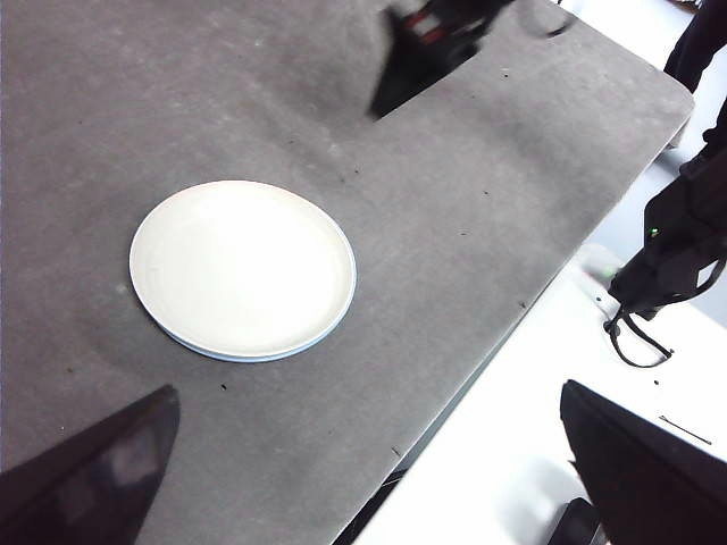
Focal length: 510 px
the round cream matte plate width (real):
20.9 cm
the round cream matte plate observed depth:
51.3 cm
